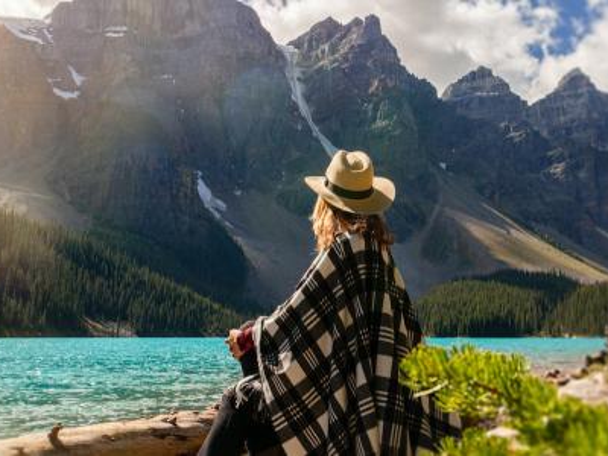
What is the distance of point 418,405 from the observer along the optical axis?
4558 mm

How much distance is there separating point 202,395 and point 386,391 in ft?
61.3

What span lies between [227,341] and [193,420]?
326 cm

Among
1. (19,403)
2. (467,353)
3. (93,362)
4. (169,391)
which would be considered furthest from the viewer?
(93,362)

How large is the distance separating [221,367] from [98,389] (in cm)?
1539

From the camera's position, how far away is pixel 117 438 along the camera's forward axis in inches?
282

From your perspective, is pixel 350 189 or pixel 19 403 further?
pixel 19 403

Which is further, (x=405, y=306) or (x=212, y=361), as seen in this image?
(x=212, y=361)

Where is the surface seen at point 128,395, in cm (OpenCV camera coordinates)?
(-534, 512, 2153)

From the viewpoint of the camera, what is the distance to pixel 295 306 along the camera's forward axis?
4.56 meters

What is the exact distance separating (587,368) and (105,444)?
20.1m

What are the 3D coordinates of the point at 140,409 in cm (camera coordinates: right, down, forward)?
(-418, 465, 1809)

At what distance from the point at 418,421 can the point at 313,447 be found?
0.70 m

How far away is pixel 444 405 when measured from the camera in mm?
1096

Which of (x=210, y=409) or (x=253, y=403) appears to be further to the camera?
(x=210, y=409)

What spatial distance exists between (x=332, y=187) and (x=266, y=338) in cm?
111

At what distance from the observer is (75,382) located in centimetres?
2610

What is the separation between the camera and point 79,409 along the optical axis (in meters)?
17.0

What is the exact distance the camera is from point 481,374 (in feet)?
3.45

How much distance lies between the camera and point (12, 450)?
6.27m

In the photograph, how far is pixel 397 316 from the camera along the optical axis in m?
4.70

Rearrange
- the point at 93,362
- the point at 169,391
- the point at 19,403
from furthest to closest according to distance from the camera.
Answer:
the point at 93,362 → the point at 169,391 → the point at 19,403

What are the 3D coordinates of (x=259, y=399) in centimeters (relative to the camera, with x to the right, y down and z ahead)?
(-30, 115, 472)
